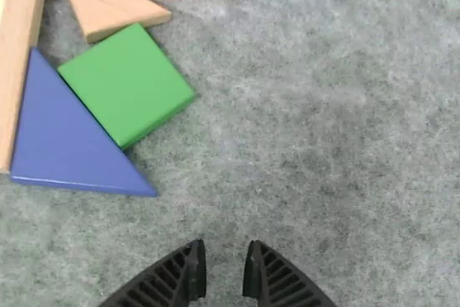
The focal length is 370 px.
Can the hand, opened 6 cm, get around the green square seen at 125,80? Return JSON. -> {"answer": true}
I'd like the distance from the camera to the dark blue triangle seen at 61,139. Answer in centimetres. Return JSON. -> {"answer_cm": 12.8}
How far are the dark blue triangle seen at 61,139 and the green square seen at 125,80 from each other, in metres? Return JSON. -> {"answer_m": 0.031}
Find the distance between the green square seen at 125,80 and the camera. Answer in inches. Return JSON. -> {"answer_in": 5.4}
